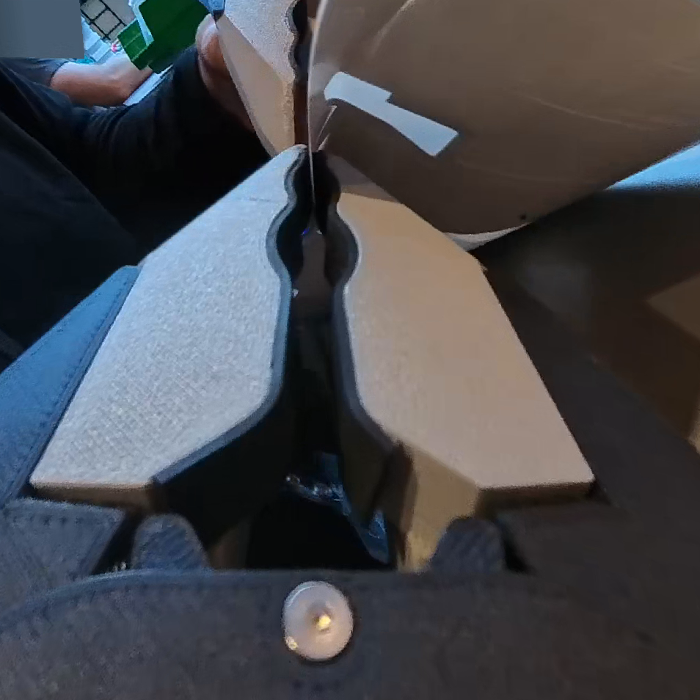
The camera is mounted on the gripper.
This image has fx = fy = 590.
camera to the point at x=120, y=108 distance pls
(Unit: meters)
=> 0.37 m
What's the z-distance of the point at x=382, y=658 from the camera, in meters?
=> 0.05 m
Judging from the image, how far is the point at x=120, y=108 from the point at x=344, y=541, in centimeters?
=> 31 cm
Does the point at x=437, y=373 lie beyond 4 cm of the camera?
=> yep
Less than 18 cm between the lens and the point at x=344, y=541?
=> nope
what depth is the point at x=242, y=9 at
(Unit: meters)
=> 0.16 m
